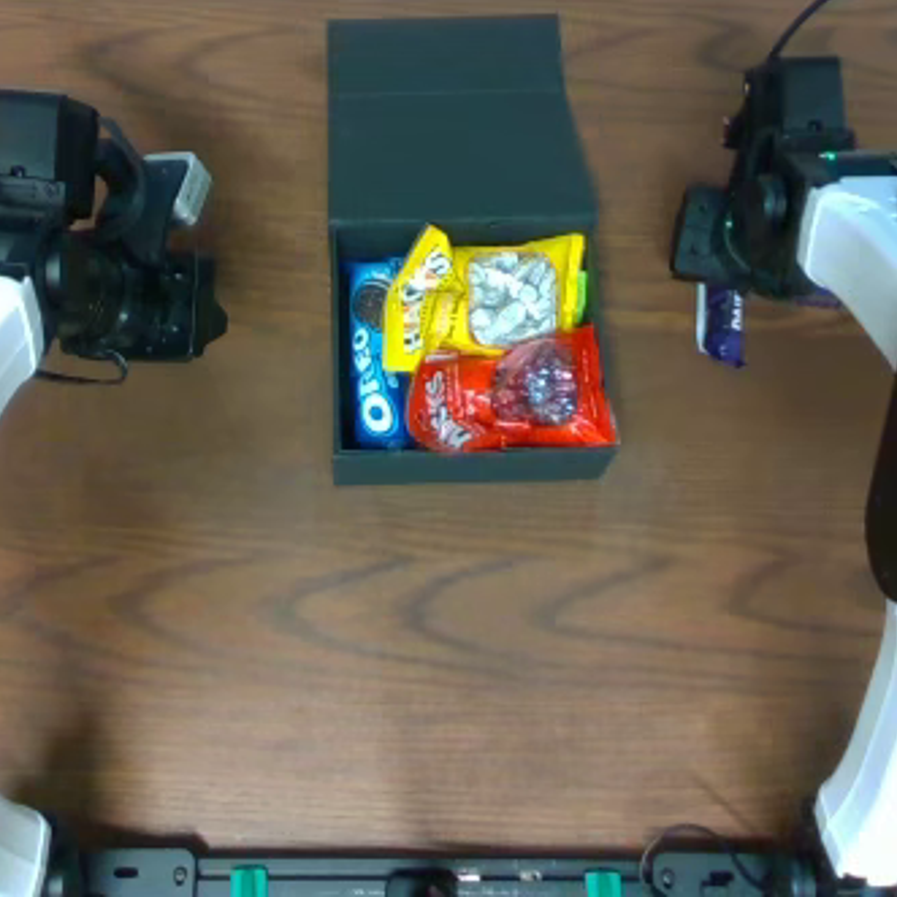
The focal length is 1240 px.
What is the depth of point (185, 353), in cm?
73.7
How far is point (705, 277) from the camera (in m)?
0.894
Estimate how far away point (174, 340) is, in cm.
74.1
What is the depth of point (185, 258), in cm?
74.1
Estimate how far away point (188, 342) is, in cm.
73.6
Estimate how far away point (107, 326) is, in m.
0.713
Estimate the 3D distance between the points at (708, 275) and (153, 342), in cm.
40.1
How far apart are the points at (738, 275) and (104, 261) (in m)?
0.448
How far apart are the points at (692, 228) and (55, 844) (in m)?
0.584
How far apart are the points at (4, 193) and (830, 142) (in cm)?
49.2
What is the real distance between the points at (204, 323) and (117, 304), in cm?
12.7
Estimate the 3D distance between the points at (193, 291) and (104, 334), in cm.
5.9
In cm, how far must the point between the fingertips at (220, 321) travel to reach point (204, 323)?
1.6
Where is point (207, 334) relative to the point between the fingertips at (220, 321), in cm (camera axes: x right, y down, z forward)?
-0.5, 1.1, -2.8
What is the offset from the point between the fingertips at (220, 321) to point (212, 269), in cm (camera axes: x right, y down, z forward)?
0.7, -2.5, -9.0
